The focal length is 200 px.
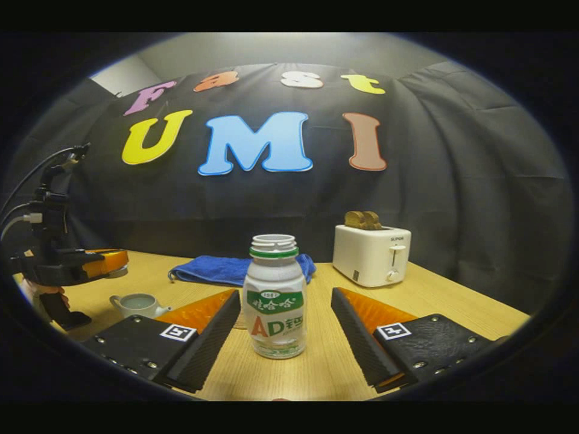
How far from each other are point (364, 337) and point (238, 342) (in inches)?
8.53

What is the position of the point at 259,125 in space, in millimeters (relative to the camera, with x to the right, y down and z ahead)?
(-96, -367, 627)

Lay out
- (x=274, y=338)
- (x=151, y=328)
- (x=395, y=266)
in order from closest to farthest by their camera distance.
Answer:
(x=151, y=328), (x=274, y=338), (x=395, y=266)

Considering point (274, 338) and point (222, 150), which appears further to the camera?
point (222, 150)

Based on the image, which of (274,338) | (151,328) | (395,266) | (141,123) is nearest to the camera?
(151,328)

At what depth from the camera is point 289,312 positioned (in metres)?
0.171

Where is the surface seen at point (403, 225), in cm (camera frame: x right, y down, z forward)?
(42.8, 2.2, 65.5)

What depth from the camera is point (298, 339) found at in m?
0.181

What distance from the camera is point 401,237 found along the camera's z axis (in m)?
0.397

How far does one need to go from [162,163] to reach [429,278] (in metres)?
0.986

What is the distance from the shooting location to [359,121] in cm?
63.7

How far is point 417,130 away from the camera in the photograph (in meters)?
0.646

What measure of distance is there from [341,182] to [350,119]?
0.286m

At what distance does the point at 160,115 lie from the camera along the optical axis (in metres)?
0.599

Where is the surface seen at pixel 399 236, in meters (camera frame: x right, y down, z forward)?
(0.248, 0.042, 0.395)

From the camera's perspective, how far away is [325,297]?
0.372m

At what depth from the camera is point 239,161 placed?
0.628m

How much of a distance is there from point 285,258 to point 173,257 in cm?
64.2

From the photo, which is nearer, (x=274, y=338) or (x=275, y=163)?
(x=274, y=338)

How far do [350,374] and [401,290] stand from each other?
0.304m

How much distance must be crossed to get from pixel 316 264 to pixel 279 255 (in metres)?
0.484

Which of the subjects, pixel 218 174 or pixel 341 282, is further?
pixel 218 174

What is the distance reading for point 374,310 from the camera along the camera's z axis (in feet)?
0.336
